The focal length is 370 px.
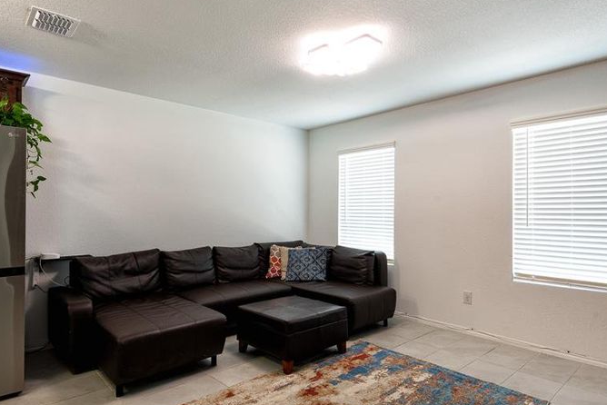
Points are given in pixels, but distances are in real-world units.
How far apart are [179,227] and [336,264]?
1.97 m

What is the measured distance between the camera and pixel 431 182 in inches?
170

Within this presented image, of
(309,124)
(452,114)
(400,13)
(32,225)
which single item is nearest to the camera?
(400,13)

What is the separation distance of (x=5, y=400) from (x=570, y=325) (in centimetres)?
446

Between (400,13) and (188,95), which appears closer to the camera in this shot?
(400,13)

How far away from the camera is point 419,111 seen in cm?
446

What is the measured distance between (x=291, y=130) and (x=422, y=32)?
10.4 ft

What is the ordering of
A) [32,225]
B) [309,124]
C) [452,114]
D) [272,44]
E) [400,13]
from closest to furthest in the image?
1. [400,13]
2. [272,44]
3. [32,225]
4. [452,114]
5. [309,124]

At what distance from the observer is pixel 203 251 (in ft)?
14.1

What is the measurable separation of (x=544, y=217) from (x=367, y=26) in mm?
2435

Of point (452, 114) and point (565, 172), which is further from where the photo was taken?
point (452, 114)

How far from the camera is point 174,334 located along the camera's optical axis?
2.75m

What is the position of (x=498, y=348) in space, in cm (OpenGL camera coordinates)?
(183, -137, -350)

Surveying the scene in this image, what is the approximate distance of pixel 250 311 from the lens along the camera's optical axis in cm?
330

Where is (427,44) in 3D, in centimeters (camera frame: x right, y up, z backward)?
(95, 121, -289)

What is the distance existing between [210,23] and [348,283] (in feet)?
10.2

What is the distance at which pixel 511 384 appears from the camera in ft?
9.08

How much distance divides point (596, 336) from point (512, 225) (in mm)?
1130

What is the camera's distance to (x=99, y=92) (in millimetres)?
3849

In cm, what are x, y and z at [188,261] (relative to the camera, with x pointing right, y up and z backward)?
(-127, -65, -409)

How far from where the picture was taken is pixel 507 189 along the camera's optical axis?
372 centimetres

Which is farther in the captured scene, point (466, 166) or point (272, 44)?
point (466, 166)

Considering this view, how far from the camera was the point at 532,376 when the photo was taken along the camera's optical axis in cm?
291
